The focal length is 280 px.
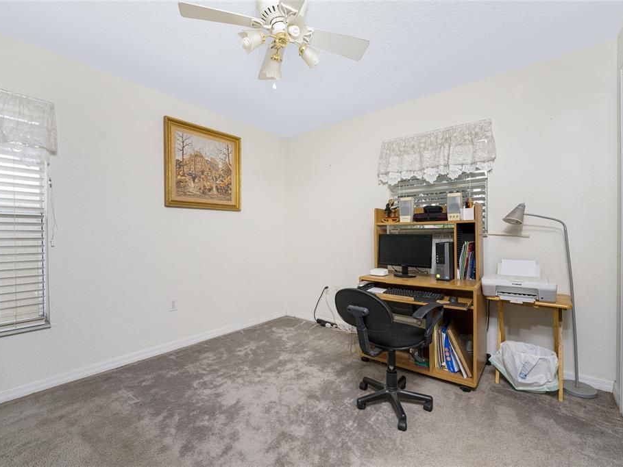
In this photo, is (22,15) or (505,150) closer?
(22,15)

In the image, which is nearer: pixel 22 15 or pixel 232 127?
pixel 22 15

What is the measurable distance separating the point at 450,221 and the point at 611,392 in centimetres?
166

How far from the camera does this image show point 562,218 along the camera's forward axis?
2204 millimetres

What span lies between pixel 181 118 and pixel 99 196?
116cm

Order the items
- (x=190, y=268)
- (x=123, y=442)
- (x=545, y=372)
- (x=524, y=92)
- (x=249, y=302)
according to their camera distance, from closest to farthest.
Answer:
(x=123, y=442), (x=545, y=372), (x=524, y=92), (x=190, y=268), (x=249, y=302)

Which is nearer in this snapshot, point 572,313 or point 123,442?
point 123,442

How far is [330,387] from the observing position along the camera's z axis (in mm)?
2181

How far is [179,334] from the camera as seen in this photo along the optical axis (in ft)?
10.0

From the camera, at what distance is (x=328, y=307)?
3.73 meters

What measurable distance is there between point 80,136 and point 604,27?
406 cm

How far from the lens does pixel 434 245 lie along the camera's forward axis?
2.62 meters

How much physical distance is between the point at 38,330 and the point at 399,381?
2.81 metres

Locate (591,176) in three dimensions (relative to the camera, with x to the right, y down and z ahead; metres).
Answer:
(2.15, -0.44, 2.09)

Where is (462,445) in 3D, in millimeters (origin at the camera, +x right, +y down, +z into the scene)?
(847, 1188, 1556)

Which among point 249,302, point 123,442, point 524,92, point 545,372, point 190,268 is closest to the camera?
point 123,442

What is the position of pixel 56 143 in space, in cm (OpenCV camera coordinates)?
(-203, -72, 231)

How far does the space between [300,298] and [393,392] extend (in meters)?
2.25

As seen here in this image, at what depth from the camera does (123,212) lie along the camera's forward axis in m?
2.69

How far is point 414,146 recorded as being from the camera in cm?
295

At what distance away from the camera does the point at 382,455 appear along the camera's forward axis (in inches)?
59.0

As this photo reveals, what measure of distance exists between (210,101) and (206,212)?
1.22 meters

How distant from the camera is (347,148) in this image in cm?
356
